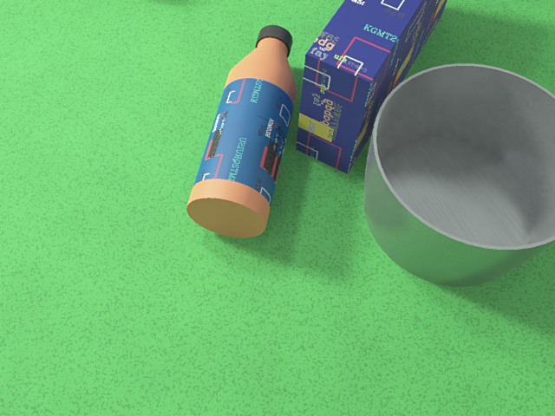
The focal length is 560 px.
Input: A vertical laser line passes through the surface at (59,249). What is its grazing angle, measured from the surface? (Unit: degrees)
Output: 90 degrees
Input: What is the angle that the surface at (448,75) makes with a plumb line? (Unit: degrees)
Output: 2 degrees
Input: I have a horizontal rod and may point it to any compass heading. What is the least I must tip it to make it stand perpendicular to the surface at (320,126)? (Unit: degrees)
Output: 0 degrees
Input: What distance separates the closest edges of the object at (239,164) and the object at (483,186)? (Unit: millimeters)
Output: 63 millimetres
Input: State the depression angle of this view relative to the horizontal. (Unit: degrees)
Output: 62 degrees
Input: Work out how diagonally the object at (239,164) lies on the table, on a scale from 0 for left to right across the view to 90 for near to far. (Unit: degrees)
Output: 79 degrees
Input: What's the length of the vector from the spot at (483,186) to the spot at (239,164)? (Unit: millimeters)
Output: 198 millimetres
